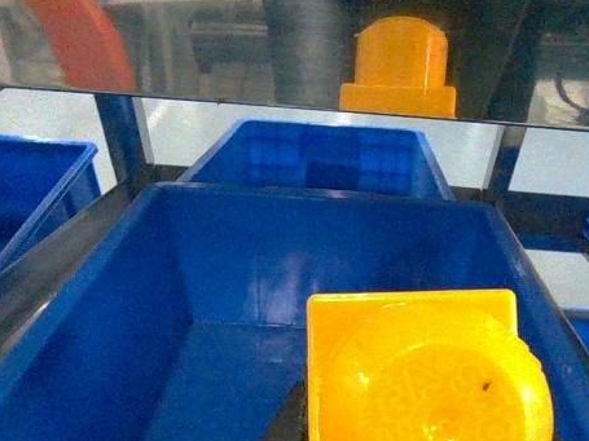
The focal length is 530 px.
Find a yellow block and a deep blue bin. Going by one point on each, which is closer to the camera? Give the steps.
Yellow block: at (442, 391), depth ≈ 6.6 cm
Deep blue bin: at (184, 352), depth ≈ 57.7 cm
Compare the depths: 6.6 < 57.7
Closer: yellow block
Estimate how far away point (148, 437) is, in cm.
47.7
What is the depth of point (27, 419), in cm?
30.5
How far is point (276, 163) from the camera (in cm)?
92.9
